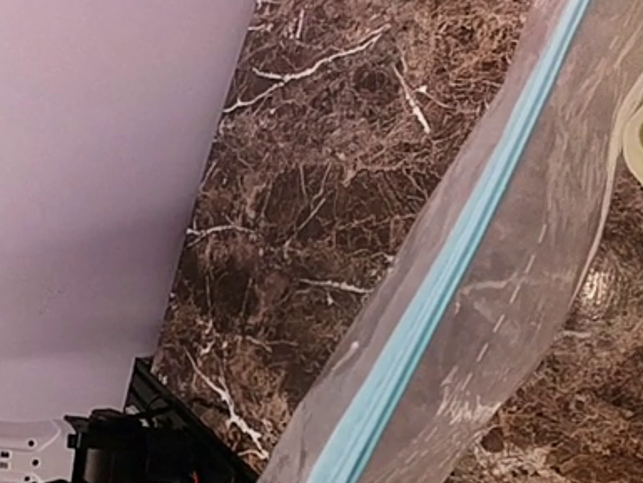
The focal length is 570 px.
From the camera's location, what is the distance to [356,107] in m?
0.51

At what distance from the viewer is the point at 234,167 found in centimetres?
65.7

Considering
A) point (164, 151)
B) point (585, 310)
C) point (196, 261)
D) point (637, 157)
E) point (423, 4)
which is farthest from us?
point (164, 151)

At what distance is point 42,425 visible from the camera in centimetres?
45.4

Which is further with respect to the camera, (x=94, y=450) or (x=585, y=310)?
(x=94, y=450)

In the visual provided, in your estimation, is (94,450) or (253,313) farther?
(253,313)

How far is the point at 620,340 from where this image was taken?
11.02 inches

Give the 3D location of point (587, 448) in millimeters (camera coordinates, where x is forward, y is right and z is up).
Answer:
(276, 147, -109)

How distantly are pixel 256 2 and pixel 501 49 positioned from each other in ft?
1.46

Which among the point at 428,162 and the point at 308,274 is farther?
the point at 308,274

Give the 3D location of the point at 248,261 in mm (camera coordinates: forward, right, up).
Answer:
(585, -76, -20)

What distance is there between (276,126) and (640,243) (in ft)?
1.35

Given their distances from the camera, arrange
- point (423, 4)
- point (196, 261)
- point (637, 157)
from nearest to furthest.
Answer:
point (637, 157), point (423, 4), point (196, 261)

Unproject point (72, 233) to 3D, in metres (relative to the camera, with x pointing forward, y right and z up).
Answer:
(0.672, -0.311, 0.014)

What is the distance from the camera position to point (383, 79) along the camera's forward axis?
19.14 inches

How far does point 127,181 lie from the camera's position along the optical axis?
0.71 meters

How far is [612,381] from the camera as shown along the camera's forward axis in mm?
276

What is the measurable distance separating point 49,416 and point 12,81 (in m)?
0.44

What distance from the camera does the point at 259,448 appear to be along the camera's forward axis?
49.7 centimetres

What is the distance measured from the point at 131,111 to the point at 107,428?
0.41 meters

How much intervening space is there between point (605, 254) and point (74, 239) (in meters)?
0.60

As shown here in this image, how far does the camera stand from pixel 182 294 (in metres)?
0.69

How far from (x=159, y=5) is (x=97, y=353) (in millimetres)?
472
